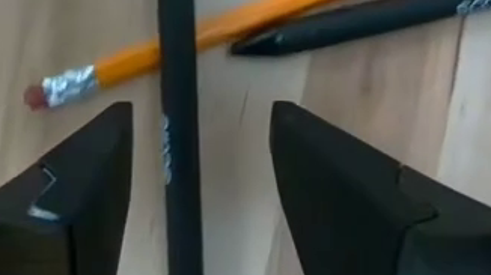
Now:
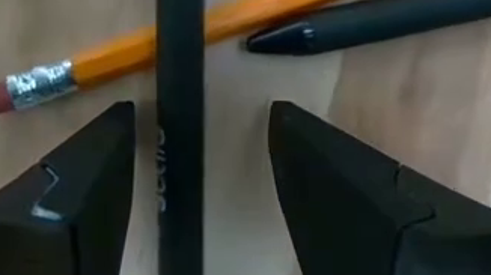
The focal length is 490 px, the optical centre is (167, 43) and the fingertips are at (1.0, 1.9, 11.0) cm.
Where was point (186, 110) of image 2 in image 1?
[183, 107]
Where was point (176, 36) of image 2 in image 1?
[174, 47]
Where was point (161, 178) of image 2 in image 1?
[167, 154]
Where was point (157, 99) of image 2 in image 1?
[161, 97]
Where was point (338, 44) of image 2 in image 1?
[306, 47]
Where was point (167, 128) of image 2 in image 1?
[170, 117]
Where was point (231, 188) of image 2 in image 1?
[223, 168]
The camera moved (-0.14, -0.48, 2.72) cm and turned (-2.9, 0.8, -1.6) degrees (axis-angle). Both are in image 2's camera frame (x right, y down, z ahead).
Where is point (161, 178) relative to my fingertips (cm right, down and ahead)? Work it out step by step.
Same point in image 1: (167, 154)
Lens distortion: small
Without the rotation = (167, 154) rotated by (2.9, -0.8, 1.6) degrees = (157, 128)
Shift in y = 128 - 178 = -50 px
Pixels from centre = 128 - 43 = 85 px
Depth = (focal length * move down - pixels from centre * move ahead) / shift = (490 * (-0.48) - 85 * 2.72) / (-50) = (-235.2 - 231.2) / (-50) = -466.4 / (-50) = 9.3 cm
Right of the camera = (x - centre x) * depth / focal length = (161 - 167) * 9.3 / 490 = -0.1 cm
Down from the camera = (y - centre y) * depth / focal length = (178 - 43) * 9.3 / 490 = 2.6 cm
From the fingertips = (right, down, depth) - fingertips = (-0.1, 2.6, 9.3) - (1.0, 1.9, 11.0) = (-1.1, 0.7, -1.7) cm
Between the fingers? yes
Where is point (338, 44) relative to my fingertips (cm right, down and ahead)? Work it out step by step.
Same point in image 1: (306, 47)
Lens distortion: small
Without the rotation = (306, 47) rotated by (2.9, -0.8, 1.6) degrees = (299, 26)
Shift in x = 299 - 338 = -39 px
Pixels from centre = 299 - 167 = 132 px
Depth = (focal length * move right - pixels from centre * move ahead) / shift = (490 * (-0.14) - 132 * 2.72) / (-39) = (-68.6 - 359.04) / (-39) = -427.64 / (-39) = 11.0 cm
Right of the camera = (x - centre x) * depth / focal length = (338 - 167) * 11.0 / 490 = 3.8 cm
Down from the camera = (y - centre y) * depth / focal length = (44 - 43) * 11.0 / 490 = 0.0 cm
From the fingertips = (right, down, depth) - fingertips = (3.8, 0.0, 11.0) - (1.0, 1.9, 11.0) = (2.8, -1.9, 0.0) cm
Between the fingers? maybe
